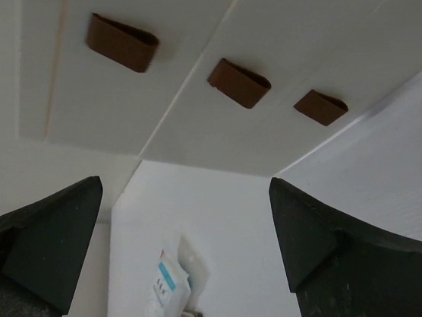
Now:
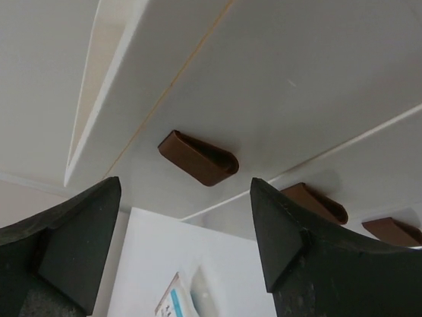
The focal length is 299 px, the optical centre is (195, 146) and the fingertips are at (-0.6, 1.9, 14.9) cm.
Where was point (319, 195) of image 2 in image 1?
[247, 72]
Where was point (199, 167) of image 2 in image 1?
[126, 49]
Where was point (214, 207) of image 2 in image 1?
[164, 118]
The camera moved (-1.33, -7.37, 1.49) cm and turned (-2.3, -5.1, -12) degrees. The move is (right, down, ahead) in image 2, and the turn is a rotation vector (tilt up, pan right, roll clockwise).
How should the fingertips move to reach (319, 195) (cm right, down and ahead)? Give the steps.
Match in image 1: (247, 72)
Lens distortion: small
Without the rotation = (247, 72) rotated by (2.3, 5.1, 12) degrees = (292, 73)
Disparity in y = 73 - 195 = -122 px
Pixels from centre = 73 - 146 = -73 px
Depth = (focal length * move down - pixels from centre * move ahead) / disparity = (299 * (-7.37) - (-73) * 1.49) / (-122) = (-2203.63 - (-108.77)) / (-122) = -2094.86 / (-122) = 17.2 cm
Right of the camera = (x - centre x) * depth / focal length = (319 - 195) * 17.2 / 299 = 7.1 cm
Down from the camera = (y - centre y) * depth / focal length = (195 - 146) * 17.2 / 299 = 2.8 cm
Offset = (right, down, depth) - fingertips = (7.1, 2.8, 17.2) - (-0.6, 1.9, 14.9) = (7.7, 0.9, 2.3) cm
Between the fingers? no
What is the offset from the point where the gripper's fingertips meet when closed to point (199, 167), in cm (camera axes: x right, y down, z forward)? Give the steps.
Match in image 1: (126, 49)
Lens distortion: small
Without the rotation = (126, 49) rotated by (2.3, 5.1, 12) degrees = (175, 27)
Disparity in y = 27 - 167 = -140 px
Pixels from centre = 27 - 146 = -119 px
Depth = (focal length * move down - pixels from centre * move ahead) / disparity = (299 * (-7.37) - (-119) * 1.49) / (-140) = (-2203.63 - (-177.31)) / (-140) = -2026.32 / (-140) = 14.5 cm
Right of the camera = (x - centre x) * depth / focal length = (199 - 195) * 14.5 / 299 = 0.2 cm
Down from the camera = (y - centre y) * depth / focal length = (167 - 146) * 14.5 / 299 = 1.0 cm
Offset = (right, down, depth) - fingertips = (0.2, 1.0, 14.5) - (-0.6, 1.9, 14.9) = (0.8, -0.9, -0.4) cm
Between the fingers? yes
